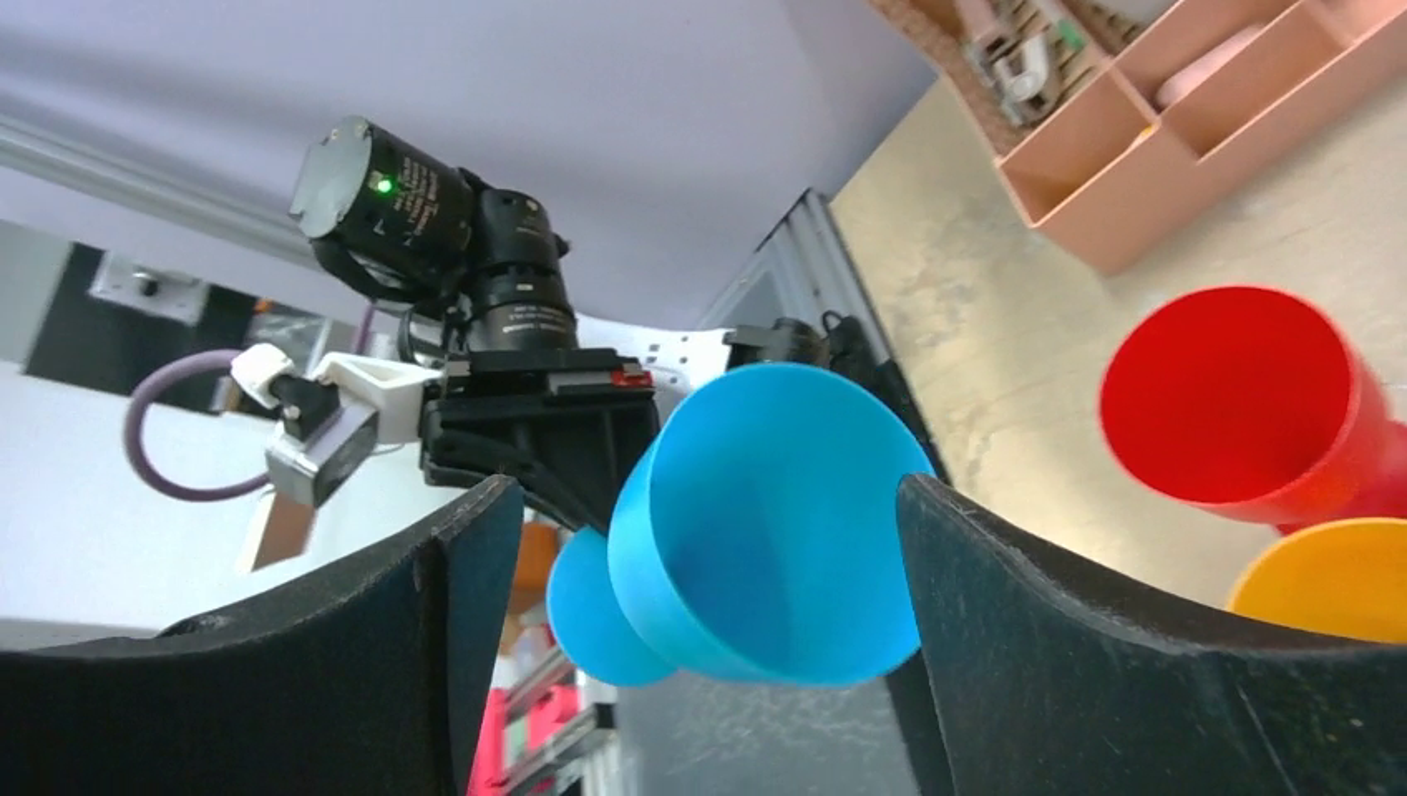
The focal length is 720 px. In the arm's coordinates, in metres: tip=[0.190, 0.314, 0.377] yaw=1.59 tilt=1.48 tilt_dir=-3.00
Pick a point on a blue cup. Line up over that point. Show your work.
Blue cup: at (735, 496)
Going straight down, the gripper lands at: (1349, 667)
Error right in the image ≈ -0.048 m
Error up in the image ≈ 0.025 m
Image right, in the arm's axes = (cos(yaw), sin(yaw)) = (cos(1.59), sin(1.59)) = (-0.019, 1.000)
Image up, in the arm's axes = (-sin(yaw), cos(yaw)) = (-1.000, -0.019)
Move = error right · image right + error up · image up = -0.048 · (-0.019, 1.000) + 0.025 · (-1.000, -0.019) = (-0.024, -0.048) m
Goal = tip + move = (0.190, 0.314) + (-0.024, -0.048) = (0.166, 0.266) m
Length of the move = √((-0.024)² + (-0.048)²) = 0.054 m
Lined up before the move (within 0.02 m)? 0.054 ≥ 0.02, so no
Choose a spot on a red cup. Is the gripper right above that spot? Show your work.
Red cup: at (1253, 430)
Going straight down, the gripper lands at: (1349, 667)
Error right in the image ≈ 0.023 m (as if seen from straight overhead; perspective puts the point's pixel left of the landing spot)
Error up in the image ≈ 0.091 m
Image right, in the arm's axes = (cos(yaw), sin(yaw)) = (cos(1.59), sin(1.59)) = (-0.019, 1.000)
Image up, in the arm's axes = (-sin(yaw), cos(yaw)) = (-1.000, -0.019)
Move = error right · image right + error up · image up = 0.023 · (-0.019, 1.000) + 0.091 · (-1.000, -0.019) = (-0.091, 0.021) m
Goal = tip + move = (0.190, 0.314) + (-0.091, 0.021) = (0.099, 0.335) m
Length of the move = √((-0.091)² + 0.021²) = 0.093 m
Lined up (within 0.02 m)? 0.093 ≥ 0.02, so no
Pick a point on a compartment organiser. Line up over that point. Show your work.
Compartment organiser: at (1125, 165)
Going straight down, the gripper lands at: (1349, 667)
Error right in the image ≈ 0.019 m (as if seen from straight overhead; perspective puts the point's pixel left of the landing spot)
Error up in the image ≈ 0.260 m
Image right, in the arm's axes = (cos(yaw), sin(yaw)) = (cos(1.59), sin(1.59)) = (-0.019, 1.000)
Image up, in the arm's axes = (-sin(yaw), cos(yaw)) = (-1.000, -0.019)
Move = error right · image right + error up · image up = 0.019 · (-0.019, 1.000) + 0.260 · (-1.000, -0.019) = (-0.260, 0.014) m
Goal = tip + move = (0.190, 0.314) + (-0.260, 0.014) = (-0.070, 0.328) m
Length of the move = √((-0.260)² + 0.014²) = 0.260 m
Lined up before the move (within 0.02 m)? 0.260 ≥ 0.02, so no
